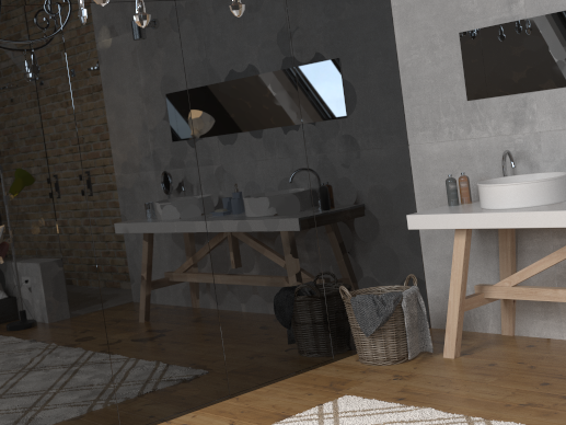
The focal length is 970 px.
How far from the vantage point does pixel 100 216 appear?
4394 millimetres

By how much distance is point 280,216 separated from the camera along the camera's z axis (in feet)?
16.9

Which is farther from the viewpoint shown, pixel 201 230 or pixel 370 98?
pixel 370 98

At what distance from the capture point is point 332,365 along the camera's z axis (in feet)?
17.5

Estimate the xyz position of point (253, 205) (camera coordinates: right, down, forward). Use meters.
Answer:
(-0.15, -0.04, 5.02)

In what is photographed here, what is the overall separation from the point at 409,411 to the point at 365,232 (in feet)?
4.84

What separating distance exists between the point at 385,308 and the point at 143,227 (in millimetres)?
1345

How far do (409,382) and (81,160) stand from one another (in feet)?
6.30

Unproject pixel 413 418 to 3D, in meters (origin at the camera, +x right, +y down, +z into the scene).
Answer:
(0.55, 0.88, 4.22)

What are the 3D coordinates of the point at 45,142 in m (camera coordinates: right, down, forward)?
(-1.05, -0.31, 4.21)

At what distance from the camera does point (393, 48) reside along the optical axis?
579cm

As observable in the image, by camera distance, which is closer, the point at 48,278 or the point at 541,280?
the point at 48,278

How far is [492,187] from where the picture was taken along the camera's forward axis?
4917 millimetres

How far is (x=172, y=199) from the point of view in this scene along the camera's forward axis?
4676 millimetres

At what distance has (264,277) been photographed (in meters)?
5.07

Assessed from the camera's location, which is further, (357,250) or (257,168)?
(357,250)

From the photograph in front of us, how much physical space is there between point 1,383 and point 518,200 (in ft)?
8.47

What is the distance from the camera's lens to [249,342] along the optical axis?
4984mm

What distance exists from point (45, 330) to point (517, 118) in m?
2.73

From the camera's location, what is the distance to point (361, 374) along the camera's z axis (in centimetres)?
508

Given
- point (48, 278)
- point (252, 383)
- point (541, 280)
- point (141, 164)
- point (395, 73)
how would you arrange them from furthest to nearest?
1. point (395, 73)
2. point (541, 280)
3. point (252, 383)
4. point (141, 164)
5. point (48, 278)

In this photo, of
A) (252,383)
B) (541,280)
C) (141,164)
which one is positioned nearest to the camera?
(141,164)

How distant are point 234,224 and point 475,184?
147cm
